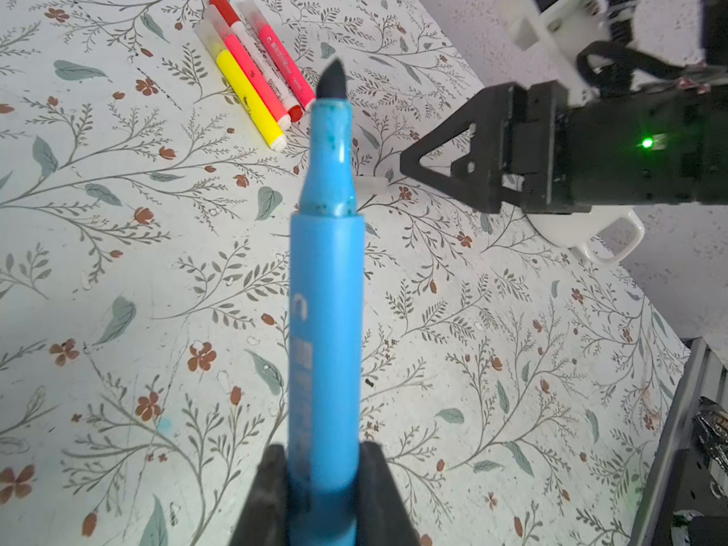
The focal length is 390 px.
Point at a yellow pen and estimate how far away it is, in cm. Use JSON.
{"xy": [237, 78], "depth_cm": 33.6}
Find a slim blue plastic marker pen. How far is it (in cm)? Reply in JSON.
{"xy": [325, 225], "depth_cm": 6.6}
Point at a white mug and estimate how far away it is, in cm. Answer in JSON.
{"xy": [568, 230], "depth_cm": 44.7}
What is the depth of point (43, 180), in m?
0.235
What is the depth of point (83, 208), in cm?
23.9
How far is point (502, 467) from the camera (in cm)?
28.8
